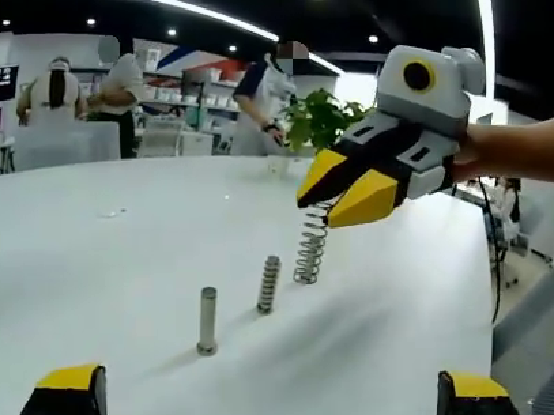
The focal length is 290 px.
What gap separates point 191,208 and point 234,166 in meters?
0.596

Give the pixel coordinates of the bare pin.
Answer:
(207,319)

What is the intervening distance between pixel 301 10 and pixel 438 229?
443.4 centimetres

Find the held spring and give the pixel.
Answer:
(311,244)

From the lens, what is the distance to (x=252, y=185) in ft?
2.731

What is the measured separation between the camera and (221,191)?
0.720 metres

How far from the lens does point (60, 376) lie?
66 millimetres

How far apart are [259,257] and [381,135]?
23.8 centimetres

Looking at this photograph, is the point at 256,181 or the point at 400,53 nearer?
the point at 400,53

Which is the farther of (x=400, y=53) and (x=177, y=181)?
(x=177, y=181)

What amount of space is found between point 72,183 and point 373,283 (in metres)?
0.748

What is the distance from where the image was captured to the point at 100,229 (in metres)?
0.388

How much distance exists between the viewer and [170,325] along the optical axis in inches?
8.82

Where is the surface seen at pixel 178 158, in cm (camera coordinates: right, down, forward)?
(-42.0, -21.8, 118.5)

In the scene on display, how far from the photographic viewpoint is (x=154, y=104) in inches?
169.25

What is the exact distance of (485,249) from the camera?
0.602 m

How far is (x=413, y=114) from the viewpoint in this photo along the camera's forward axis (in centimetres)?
20.9

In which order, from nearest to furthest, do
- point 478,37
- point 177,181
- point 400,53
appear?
point 400,53 < point 177,181 < point 478,37

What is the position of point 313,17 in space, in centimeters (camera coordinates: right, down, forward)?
(57.7, -313.4, 393.7)
